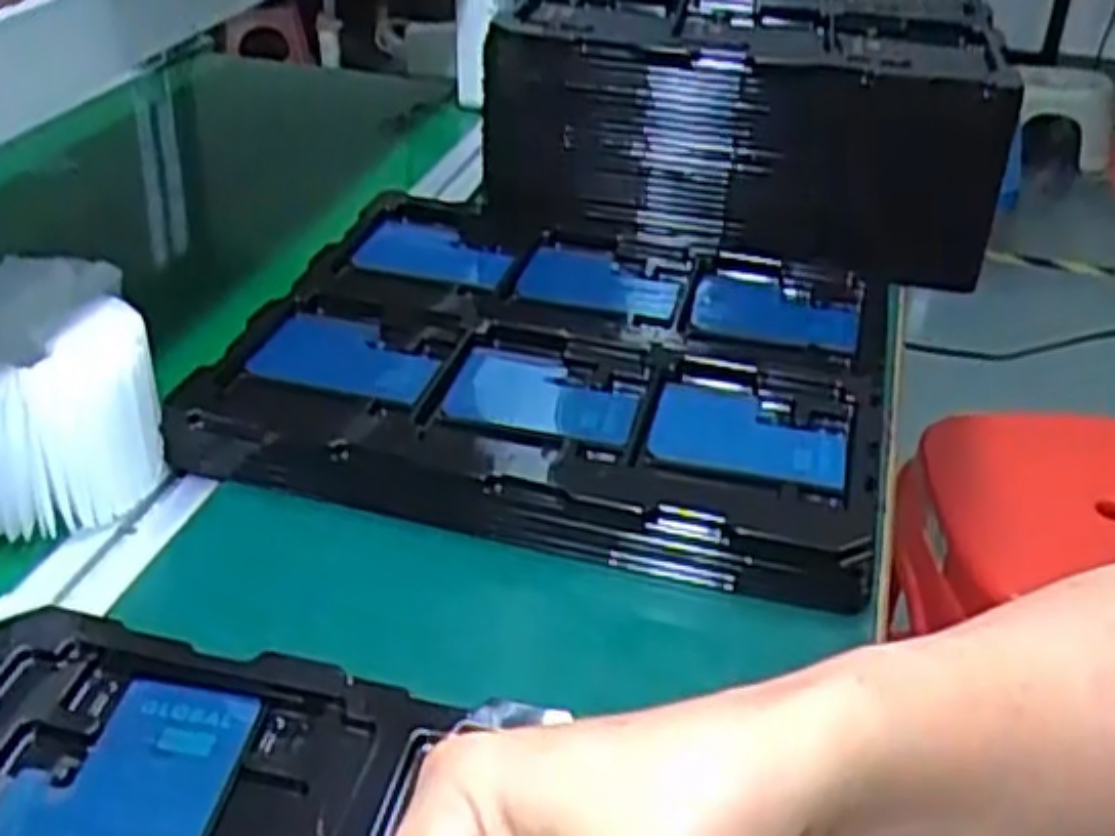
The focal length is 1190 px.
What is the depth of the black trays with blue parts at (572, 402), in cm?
62.0
